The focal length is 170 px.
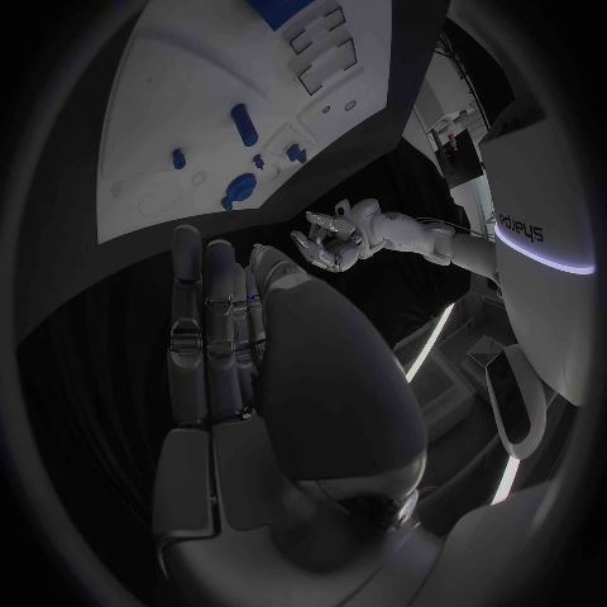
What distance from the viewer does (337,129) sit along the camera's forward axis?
272mm

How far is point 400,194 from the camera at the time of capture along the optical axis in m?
1.25

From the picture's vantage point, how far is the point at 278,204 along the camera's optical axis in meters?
0.54

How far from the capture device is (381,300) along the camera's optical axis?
121.7cm

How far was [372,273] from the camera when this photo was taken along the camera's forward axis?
1162mm

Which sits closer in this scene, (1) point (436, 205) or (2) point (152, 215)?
(2) point (152, 215)

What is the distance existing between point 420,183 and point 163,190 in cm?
174.6

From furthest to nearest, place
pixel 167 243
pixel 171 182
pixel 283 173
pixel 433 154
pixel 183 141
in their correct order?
pixel 433 154 > pixel 283 173 > pixel 167 243 > pixel 171 182 > pixel 183 141

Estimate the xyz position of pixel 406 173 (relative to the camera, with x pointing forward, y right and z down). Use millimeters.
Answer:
(1151, 943, -902)

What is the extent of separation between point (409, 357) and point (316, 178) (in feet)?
9.63

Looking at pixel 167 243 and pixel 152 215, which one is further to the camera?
pixel 167 243

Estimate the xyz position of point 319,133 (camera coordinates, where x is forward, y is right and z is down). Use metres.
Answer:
(0.259, 0.039, -0.255)

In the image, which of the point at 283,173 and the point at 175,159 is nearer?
the point at 175,159

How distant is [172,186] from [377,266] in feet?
4.08

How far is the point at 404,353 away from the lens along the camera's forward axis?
8.552 ft

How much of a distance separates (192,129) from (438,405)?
114.04 inches

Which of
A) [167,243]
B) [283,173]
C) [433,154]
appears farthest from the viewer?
[433,154]

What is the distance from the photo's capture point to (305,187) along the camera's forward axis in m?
0.53

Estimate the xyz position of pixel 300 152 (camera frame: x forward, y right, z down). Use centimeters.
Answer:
(26.2, 0.3, -21.6)

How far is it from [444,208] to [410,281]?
669mm

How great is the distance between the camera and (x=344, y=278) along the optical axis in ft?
3.69

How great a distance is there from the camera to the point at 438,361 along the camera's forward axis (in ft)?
7.08

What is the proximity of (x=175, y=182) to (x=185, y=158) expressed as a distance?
0.06m
